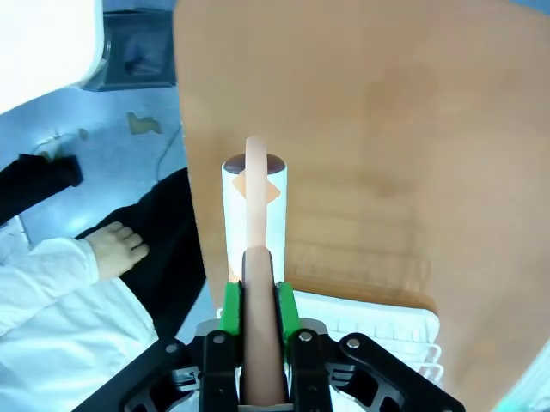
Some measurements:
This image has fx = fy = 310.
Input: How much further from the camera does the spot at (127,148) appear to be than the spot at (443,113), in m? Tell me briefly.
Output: It's 0.960 metres deeper.
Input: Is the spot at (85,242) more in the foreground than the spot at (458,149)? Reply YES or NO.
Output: NO.
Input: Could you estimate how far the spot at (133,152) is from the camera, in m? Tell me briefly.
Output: About 1.232 metres.
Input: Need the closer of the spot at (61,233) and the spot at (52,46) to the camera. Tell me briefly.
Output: The spot at (52,46) is closest.
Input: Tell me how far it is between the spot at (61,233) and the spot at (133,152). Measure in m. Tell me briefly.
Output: About 0.909 metres.
